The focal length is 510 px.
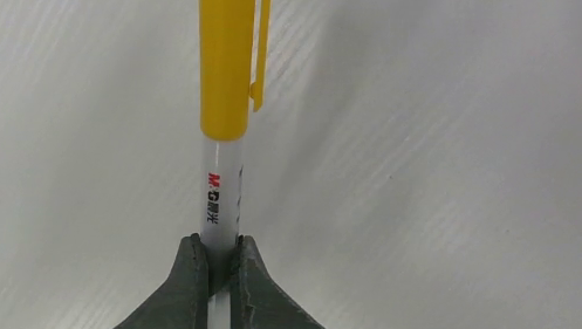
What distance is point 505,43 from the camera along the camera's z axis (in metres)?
0.158

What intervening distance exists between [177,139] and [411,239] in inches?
3.43

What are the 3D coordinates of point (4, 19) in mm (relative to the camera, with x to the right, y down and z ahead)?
(-110, -56, 185)

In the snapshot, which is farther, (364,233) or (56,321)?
(56,321)

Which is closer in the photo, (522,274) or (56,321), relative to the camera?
(522,274)

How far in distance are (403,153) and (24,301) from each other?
0.547ft

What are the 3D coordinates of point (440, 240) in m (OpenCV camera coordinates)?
(0.047, 0.025, 0.169)

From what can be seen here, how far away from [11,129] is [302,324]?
0.533 feet

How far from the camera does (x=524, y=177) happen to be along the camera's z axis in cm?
16.2

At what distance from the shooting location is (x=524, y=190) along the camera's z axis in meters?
0.162

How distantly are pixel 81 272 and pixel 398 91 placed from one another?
0.139 metres

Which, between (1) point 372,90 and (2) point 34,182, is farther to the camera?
(2) point 34,182

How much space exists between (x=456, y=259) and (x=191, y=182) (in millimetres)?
93

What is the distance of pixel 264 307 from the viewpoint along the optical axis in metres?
0.091

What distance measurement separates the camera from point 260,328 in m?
0.081

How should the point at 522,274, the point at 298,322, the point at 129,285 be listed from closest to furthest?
the point at 298,322 → the point at 522,274 → the point at 129,285

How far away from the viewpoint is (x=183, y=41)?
174 mm

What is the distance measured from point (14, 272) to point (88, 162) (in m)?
0.064

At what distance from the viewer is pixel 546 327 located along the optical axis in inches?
6.56

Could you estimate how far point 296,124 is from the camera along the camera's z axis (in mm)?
171

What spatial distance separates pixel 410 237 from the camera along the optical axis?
170 mm

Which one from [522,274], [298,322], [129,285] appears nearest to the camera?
[298,322]

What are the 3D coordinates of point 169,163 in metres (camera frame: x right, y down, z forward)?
(-0.045, 0.000, 0.181)
